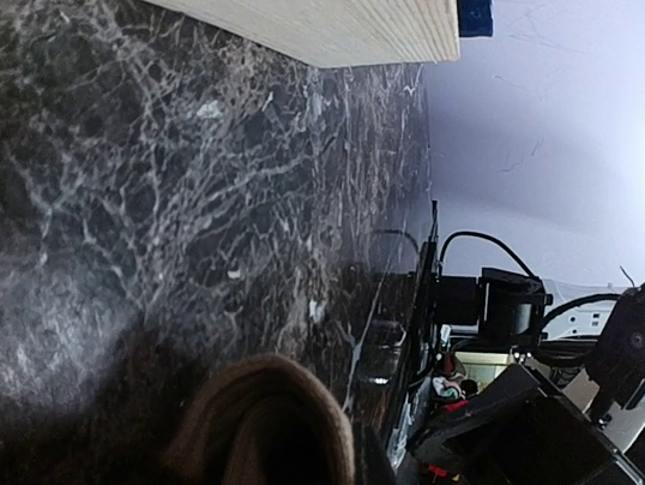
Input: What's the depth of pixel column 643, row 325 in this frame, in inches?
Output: about 5.2 in
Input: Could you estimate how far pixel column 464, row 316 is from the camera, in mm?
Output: about 476 mm
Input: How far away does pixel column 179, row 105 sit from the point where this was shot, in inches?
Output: about 3.1 in
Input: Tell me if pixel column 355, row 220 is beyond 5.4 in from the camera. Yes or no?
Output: yes
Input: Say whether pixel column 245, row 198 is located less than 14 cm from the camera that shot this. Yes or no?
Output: yes
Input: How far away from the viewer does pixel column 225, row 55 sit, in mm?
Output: about 92 mm
